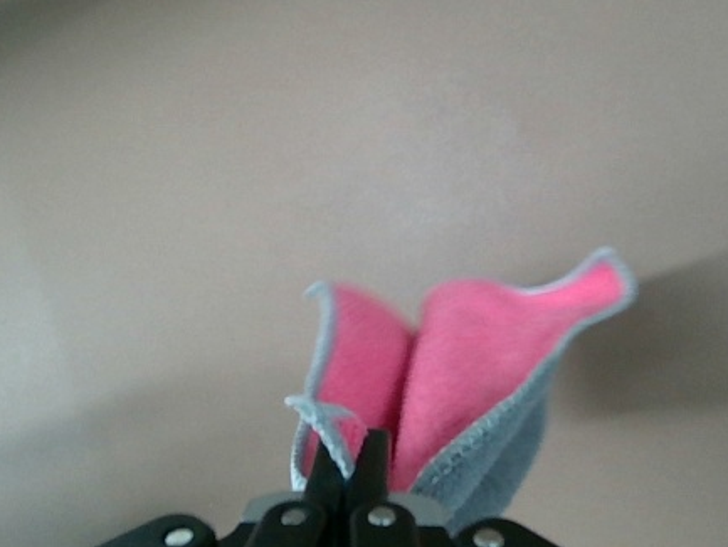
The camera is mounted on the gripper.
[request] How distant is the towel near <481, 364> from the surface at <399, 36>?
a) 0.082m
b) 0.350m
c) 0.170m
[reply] b
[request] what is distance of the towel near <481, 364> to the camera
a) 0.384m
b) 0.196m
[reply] b
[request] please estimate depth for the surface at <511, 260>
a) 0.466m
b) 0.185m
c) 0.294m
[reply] a
